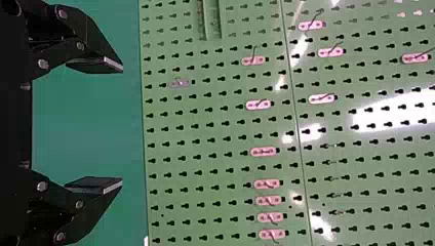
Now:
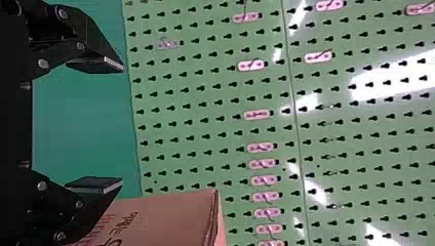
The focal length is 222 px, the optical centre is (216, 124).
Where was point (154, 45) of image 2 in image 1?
[167, 83]
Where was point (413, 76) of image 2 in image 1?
[413, 119]
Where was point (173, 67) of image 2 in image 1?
[185, 104]
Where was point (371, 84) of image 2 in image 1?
[373, 125]
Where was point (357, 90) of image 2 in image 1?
[360, 130]
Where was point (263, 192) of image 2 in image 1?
[269, 229]
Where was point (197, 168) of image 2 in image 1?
[204, 203]
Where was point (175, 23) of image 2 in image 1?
[188, 63]
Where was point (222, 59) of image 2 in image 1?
[231, 98]
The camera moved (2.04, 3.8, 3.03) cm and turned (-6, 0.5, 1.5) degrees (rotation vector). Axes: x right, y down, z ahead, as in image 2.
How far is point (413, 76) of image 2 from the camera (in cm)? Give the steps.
In image 1: (413, 119)
Lens distortion: small
Without the rotation = (413, 119) rotated by (6, -0.5, -1.5) degrees = (411, 91)
Disparity in y = 91 - 76 = 15 px
Pixels from centre = 91 - 124 = -33 px
Depth = (focal length × move down - pixels from centre × move ahead) / disparity = (222 × 3.8 - (-33) × 3.03) / 15 = (843.6 - (-99.99)) / 15 = 943.59 / 15 = 62.9 cm
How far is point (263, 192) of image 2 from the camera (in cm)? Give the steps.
In image 1: (269, 229)
Lens distortion: small
Without the rotation = (269, 229) rotated by (6, -0.5, -1.5) degrees = (267, 200)
Disparity in y = 200 - 192 = 8 px, too small to triangulate
Estimated depth ≈ 66.2 cm
